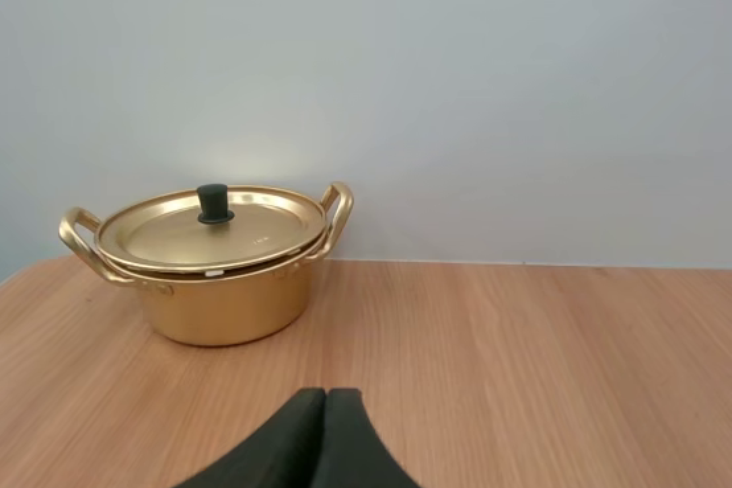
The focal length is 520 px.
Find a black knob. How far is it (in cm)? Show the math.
Pixel: (212, 193)
Endpoints: (214, 184), (216, 222)
Size in pixels = sqrt((216 - 214)**2 + (222 - 184)**2) = 38 px
Real size ~ 3.0 cm
Distance = focal length * real size / size in pixels = 520 * 3.0 / 38 = 41.1 cm
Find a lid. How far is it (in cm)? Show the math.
Pixel: (214, 226)
Endpoints: (96, 239), (323, 216)
Size in pixels = sqrt((323 - 96)**2 + (239 - 216)**2) = 228 px
Real size ~ 16.7 cm
Distance = focal length * real size / size in pixels = 520 * 16.7 / 228 = 38.1 cm
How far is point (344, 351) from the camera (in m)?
0.38
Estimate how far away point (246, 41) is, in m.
0.41
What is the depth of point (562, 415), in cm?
32.1
